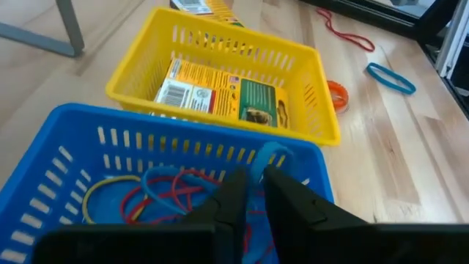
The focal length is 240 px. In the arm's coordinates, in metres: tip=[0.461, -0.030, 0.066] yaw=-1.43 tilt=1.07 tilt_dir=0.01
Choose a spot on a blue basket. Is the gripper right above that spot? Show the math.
Blue basket: at (73, 125)
Where the gripper would land: (226, 228)
Gap right in the picture: about -0.095 m
Gap up in the picture: about 0.029 m
Picture right, in the arm's axes = (cos(yaw), sin(yaw)) = (cos(-1.43), sin(-1.43)) = (0.140, -0.990)
Picture up, in the arm's axes = (-sin(yaw), cos(yaw)) = (0.990, 0.140)
Move = gap right * picture right + gap up * picture up = -0.095 * (0.140, -0.990) + 0.029 * (0.990, 0.140) = (0.015, 0.098) m
Goal = tip + move = (0.461, -0.030) + (0.015, 0.098) = (0.476, 0.068) m
Distance to move = sqrt(0.015^2 + 0.098^2) = 0.099 m
Lined up (within 0.02 m)? 0.099 >= 0.02, so no
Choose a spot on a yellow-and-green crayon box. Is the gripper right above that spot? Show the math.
Yellow-and-green crayon box: at (219, 95)
Where the gripper would land: (226, 228)
Gap right in the picture: about -0.015 m
Gap up in the picture: about 0.100 m
Picture right, in the arm's axes = (cos(yaw), sin(yaw)) = (cos(-1.43), sin(-1.43)) = (0.140, -0.990)
Picture up, in the arm's axes = (-sin(yaw), cos(yaw)) = (0.990, 0.140)
Move = gap right * picture right + gap up * picture up = -0.015 * (0.140, -0.990) + 0.100 * (0.990, 0.140) = (0.097, 0.029) m
Goal = tip + move = (0.461, -0.030) + (0.097, 0.029) = (0.558, -0.001) m
Distance to move = sqrt(0.097^2 + 0.029^2) = 0.101 m
Lined up (within 0.02 m)? 0.101 >= 0.02, so no
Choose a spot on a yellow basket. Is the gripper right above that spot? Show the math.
Yellow basket: at (132, 81)
Where the gripper would land: (226, 228)
Gap right in the picture: about -0.078 m
Gap up in the picture: about 0.077 m
Picture right, in the arm's axes = (cos(yaw), sin(yaw)) = (cos(-1.43), sin(-1.43)) = (0.140, -0.990)
Picture up, in the arm's axes = (-sin(yaw), cos(yaw)) = (0.990, 0.140)
Move = gap right * picture right + gap up * picture up = -0.078 * (0.140, -0.990) + 0.077 * (0.990, 0.140) = (0.065, 0.088) m
Goal = tip + move = (0.461, -0.030) + (0.065, 0.088) = (0.526, 0.058) m
Distance to move = sqrt(0.065^2 + 0.088^2) = 0.109 m
Lined up (within 0.02 m)? 0.109 >= 0.02, so no
